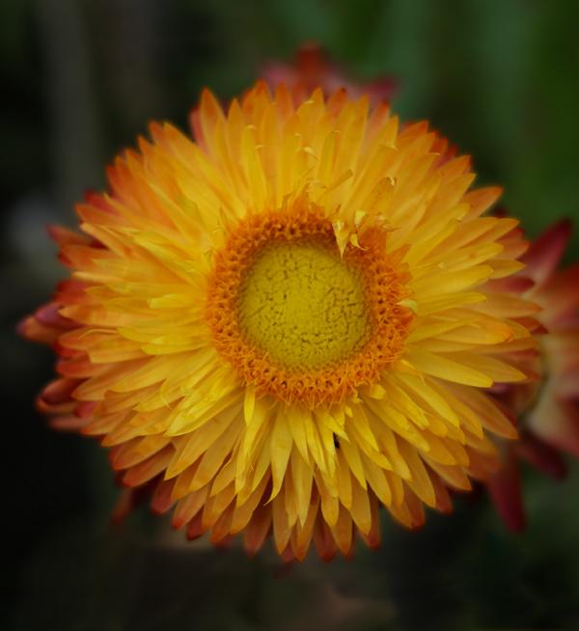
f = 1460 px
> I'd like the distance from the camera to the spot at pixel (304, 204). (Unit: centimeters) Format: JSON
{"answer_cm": 15.8}
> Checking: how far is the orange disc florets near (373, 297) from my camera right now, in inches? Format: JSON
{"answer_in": 6.2}
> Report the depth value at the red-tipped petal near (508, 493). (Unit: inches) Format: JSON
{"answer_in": 7.0}
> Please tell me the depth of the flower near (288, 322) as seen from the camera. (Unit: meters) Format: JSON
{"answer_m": 0.160}
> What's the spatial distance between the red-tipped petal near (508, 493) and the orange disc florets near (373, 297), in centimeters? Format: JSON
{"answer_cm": 3.4}
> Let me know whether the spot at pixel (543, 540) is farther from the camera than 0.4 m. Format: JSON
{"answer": false}
